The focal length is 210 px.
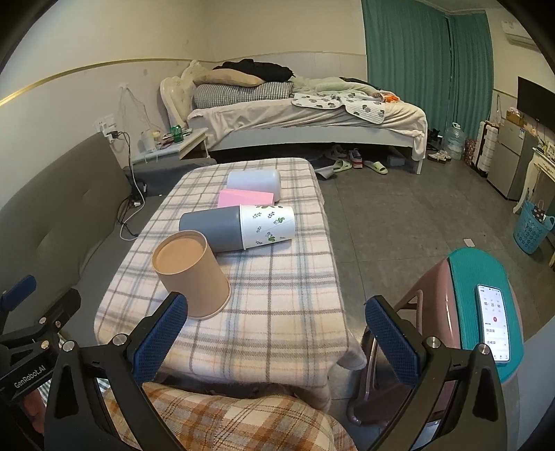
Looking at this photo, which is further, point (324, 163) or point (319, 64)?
point (319, 64)

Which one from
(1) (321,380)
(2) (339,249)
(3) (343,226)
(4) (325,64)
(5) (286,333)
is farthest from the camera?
(4) (325,64)

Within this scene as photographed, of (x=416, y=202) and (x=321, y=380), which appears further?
(x=416, y=202)

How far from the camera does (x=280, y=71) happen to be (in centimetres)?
148.6

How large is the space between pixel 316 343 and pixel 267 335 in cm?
5.8

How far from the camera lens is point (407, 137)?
137.0 cm

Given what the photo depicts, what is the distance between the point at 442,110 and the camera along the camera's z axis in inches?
88.74

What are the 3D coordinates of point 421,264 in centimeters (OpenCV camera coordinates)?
(71.4, 15.6, 88.0)

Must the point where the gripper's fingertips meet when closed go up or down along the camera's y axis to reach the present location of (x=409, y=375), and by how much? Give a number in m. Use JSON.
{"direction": "down", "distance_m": 0.017}

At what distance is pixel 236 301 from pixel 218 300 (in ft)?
0.09

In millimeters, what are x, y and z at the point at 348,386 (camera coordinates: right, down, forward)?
(238, 516, 552)

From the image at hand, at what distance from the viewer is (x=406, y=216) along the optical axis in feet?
3.81

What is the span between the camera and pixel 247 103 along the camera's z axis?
1450 mm

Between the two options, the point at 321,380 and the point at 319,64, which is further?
the point at 319,64

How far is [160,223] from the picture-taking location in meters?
0.43

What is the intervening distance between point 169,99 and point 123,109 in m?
0.46

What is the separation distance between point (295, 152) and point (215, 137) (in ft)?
2.46

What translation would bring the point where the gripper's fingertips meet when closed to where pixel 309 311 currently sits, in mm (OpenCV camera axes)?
(39, 61, 123)

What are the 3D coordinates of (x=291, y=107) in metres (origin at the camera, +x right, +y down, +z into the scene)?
(0.107, -0.923, 1.385)

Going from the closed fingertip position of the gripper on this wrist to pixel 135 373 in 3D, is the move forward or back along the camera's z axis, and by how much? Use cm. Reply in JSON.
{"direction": "back", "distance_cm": 7.8}

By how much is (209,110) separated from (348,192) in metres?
1.26

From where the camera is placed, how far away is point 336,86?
1623mm

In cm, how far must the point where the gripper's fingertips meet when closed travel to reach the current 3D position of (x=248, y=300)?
15.9

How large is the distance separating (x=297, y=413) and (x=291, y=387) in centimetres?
4.6

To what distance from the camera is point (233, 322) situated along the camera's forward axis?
250mm

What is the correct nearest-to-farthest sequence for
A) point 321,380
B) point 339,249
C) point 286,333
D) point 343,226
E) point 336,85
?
point 321,380, point 286,333, point 339,249, point 343,226, point 336,85

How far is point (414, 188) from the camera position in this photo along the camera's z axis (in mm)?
1406
